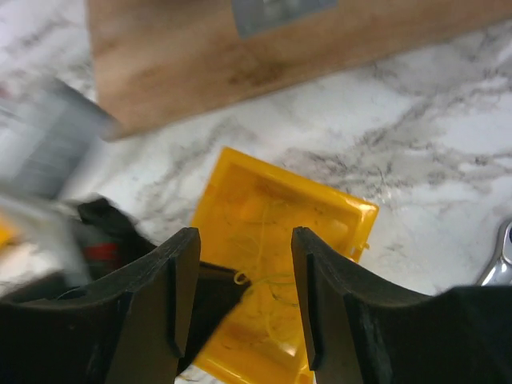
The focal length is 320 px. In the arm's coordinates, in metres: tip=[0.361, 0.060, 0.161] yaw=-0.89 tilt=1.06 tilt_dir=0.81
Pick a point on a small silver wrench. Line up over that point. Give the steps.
Small silver wrench: at (497, 274)
Where the gripper would land: (288, 241)
Offset right in the image ~ 0.167 m
Offset up in the image ~ -0.029 m
Image right, in the arm's axes = (cos(yaw), sin(yaw)) = (cos(-0.89), sin(-0.89)) = (0.629, -0.777)
Image up, in the arm's axes = (-sin(yaw), cos(yaw)) = (0.777, 0.629)
Move = offset right * image right + offset up * image up = 0.167 * (0.629, -0.777) + (-0.029) * (0.777, 0.629) = (0.083, -0.148) m
Goal = tip + move = (0.361, 0.060) + (0.083, -0.148) = (0.444, -0.088) m
Distance to move = sqrt(0.083**2 + (-0.148)**2) = 0.170 m
Already lined up (within 0.02 m)? 0.170 >= 0.02, so no
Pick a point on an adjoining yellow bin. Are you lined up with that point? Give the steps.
Adjoining yellow bin: at (253, 203)
Where the gripper would land: (288, 241)
Offset right in the image ~ -0.032 m
Offset up in the image ~ 0.036 m
Image right, in the arm's axes = (cos(yaw), sin(yaw)) = (cos(-0.89), sin(-0.89)) = (0.629, -0.777)
Image up, in the arm's axes = (-sin(yaw), cos(yaw)) = (0.777, 0.629)
Move = offset right * image right + offset up * image up = -0.032 * (0.629, -0.777) + 0.036 * (0.777, 0.629) = (0.008, 0.048) m
Goal = tip + move = (0.361, 0.060) + (0.008, 0.048) = (0.369, 0.108) m
Distance to move = sqrt(0.008**2 + 0.048**2) = 0.049 m
Lined up (within 0.02 m)? 0.049 >= 0.02, so no
